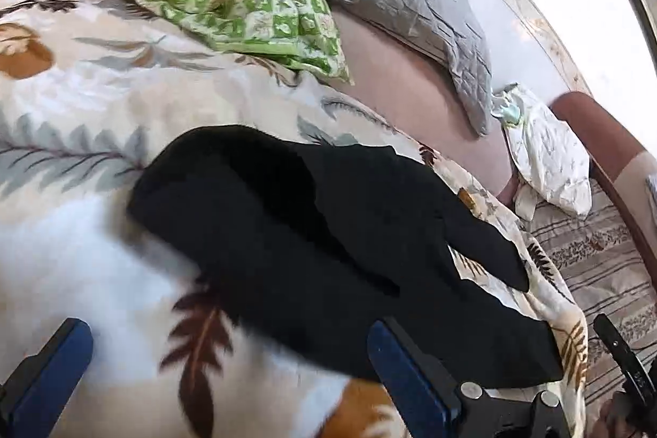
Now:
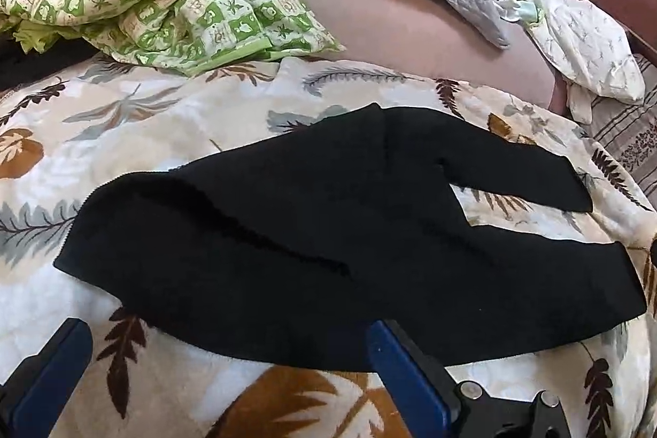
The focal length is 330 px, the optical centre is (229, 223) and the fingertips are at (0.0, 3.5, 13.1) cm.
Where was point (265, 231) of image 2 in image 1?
[340, 236]
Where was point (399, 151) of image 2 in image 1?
[415, 195]
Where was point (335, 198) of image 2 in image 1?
[385, 220]
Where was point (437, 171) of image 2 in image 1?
[439, 224]
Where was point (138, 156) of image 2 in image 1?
[207, 109]
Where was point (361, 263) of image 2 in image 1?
[405, 288]
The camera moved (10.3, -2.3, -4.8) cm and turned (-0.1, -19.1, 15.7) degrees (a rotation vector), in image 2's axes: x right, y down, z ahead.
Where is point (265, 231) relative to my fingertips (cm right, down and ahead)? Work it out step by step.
Same point in image 1: (340, 236)
Lens distortion: small
With the camera's turn undone = (340, 236) rotated by (0.1, 19.1, -15.7) degrees = (482, 184)
Parallax in x = 482 - 265 = 217 px
Pixels from centre = 482 - 229 = 253 px
Depth = (focal length · move right - pixels from centre · move ahead) / parallax = (330 · 10.3 - 253 · (-4.8)) / 217 = (3399 - (-1214.4)) / 217 = 4613.4 / 217 = 21.3 cm
Right of the camera = (x - centre x) · depth / focal length = (265 - 229) · 21.3 / 330 = 2.3 cm
Down from the camera = (y - centre y) · depth / focal length = (231 - 223) · 21.3 / 330 = 0.5 cm
Offset = (right, down, depth) - fingertips = (2.3, 0.5, 21.3) - (0.0, 3.5, 13.1) = (2.3, -3.0, 8.2) cm
Would the fingertips close on that exact spot? no
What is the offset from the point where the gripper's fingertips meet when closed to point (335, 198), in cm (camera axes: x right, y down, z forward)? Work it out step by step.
Same point in image 1: (385, 220)
Lens distortion: small
With the camera's turn undone = (385, 220) rotated by (0.1, 19.1, -15.7) degrees = (541, 148)
Parallax in x = 541 - 335 = 206 px
Pixels from centre = 541 - 229 = 312 px
Depth = (focal length · move right - pixels from centre · move ahead) / parallax = (330 · 10.3 - 312 · (-4.8)) / 206 = (3399 - (-1497.6)) / 206 = 4896.6 / 206 = 23.8 cm
Right of the camera ≈ 7.9 cm
Down from the camera ≈ -1.9 cm
Offset = (right, down, depth) - fingertips = (7.9, -1.9, 23.8) - (0.0, 3.5, 13.1) = (7.9, -5.4, 10.7) cm
Would the fingertips close on that exact spot? no
